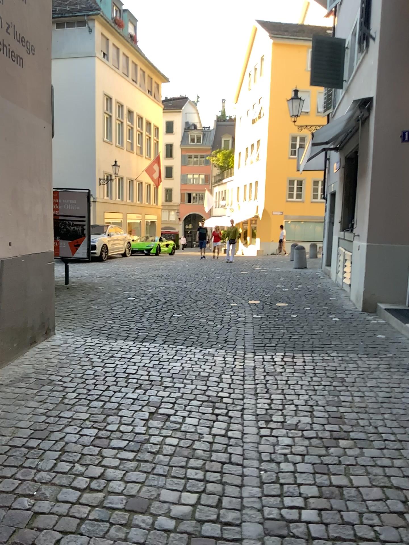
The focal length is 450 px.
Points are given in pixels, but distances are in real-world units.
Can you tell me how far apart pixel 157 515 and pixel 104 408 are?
1.15 meters

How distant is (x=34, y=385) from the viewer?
341cm

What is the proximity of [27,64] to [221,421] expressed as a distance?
135 inches

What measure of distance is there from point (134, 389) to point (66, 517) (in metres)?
1.50

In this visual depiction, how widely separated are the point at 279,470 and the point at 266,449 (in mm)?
234

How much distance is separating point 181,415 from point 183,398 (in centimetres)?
29

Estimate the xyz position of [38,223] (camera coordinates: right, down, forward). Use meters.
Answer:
(-1.54, -0.40, 4.23)

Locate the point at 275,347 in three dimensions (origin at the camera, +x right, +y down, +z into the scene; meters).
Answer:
(0.75, 0.85, 4.78)

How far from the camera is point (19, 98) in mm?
3861

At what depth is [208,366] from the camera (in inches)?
163

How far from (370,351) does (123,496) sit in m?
3.25

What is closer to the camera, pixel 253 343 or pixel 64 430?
pixel 64 430

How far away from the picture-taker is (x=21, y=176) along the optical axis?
3939 mm

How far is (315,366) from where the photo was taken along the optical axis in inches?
163

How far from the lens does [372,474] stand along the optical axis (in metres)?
2.37

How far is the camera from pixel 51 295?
4.76 metres

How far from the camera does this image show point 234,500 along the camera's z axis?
7.09ft

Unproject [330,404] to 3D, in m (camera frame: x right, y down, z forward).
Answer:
(0.92, 1.00, 3.29)

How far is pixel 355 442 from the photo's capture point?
2.72 m
